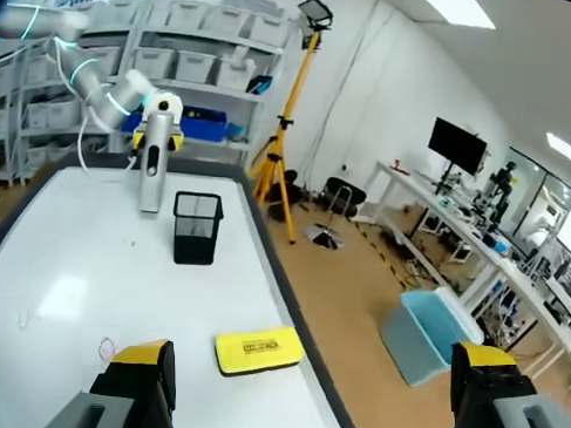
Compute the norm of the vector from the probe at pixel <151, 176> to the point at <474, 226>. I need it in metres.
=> 2.105m
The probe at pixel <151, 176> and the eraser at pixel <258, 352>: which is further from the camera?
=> The probe
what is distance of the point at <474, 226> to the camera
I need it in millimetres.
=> 1564mm
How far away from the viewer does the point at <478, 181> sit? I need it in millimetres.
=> 3777mm
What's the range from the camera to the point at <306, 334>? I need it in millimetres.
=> 345mm
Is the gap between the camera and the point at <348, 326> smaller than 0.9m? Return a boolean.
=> False
